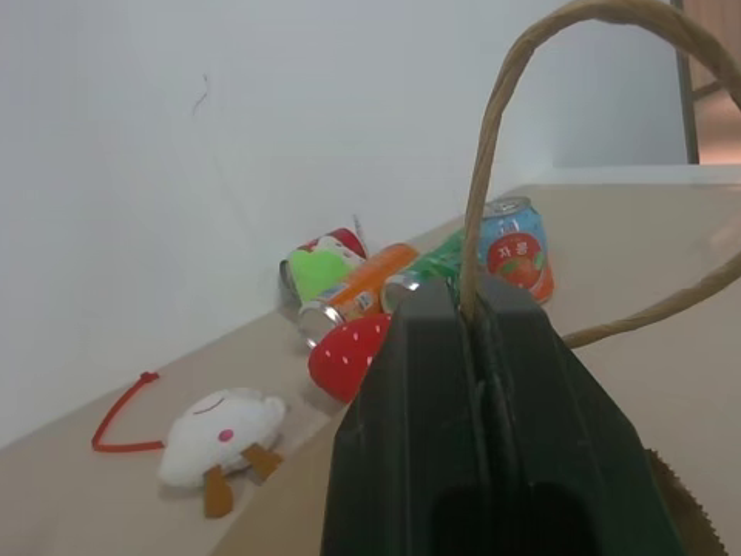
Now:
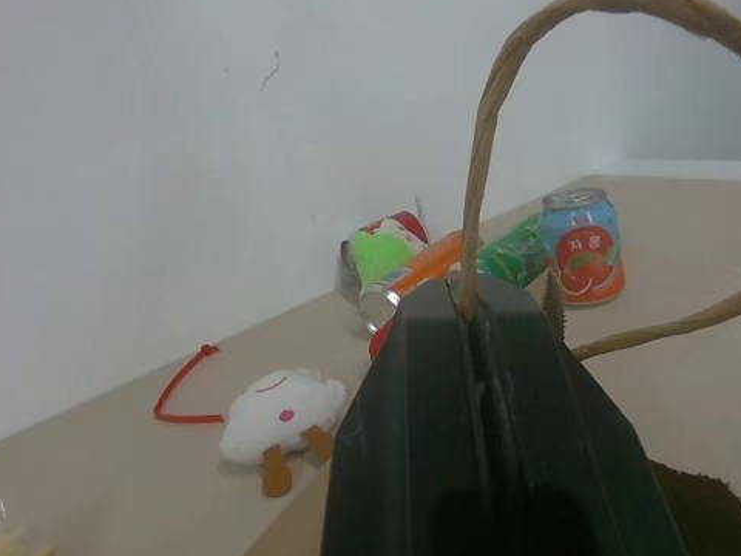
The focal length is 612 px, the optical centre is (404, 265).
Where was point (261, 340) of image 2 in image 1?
[202, 363]
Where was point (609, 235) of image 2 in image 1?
[535, 241]
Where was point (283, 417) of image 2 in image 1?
[222, 438]
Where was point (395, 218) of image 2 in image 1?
[333, 235]
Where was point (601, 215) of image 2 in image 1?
[526, 222]
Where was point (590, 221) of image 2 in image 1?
[517, 228]
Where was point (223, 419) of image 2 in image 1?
[162, 445]
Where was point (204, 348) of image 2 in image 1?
[144, 375]
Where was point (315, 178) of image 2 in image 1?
[251, 199]
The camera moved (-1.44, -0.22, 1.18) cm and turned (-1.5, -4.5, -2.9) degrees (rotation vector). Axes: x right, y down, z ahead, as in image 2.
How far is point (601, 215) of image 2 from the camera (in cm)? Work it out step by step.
Match in image 1: (526, 222)
Lens distortion: small
Without the rotation = (526, 222) rotated by (1.5, 4.5, 2.9) degrees = (580, 212)
Disparity in x = 580 - 601 = -21 px
Pixels from centre = 580 - 404 = 176 px
Depth = (focal length * move right - pixels from centre * move ahead) / disparity = (612 * (-1.44) - 176 * 1.18) / (-21) = (-881.28 - 207.68) / (-21) = -1088.96 / (-21) = 51.9 cm
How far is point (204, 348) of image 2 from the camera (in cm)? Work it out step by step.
Match in image 1: (144, 375)
Lens distortion: small
Without the rotation = (144, 375) rotated by (1.5, 4.5, 2.9) degrees = (195, 344)
Disparity in x = 195 - 204 = -9 px, too small to triangulate
Depth by eye ~ 62.5 cm
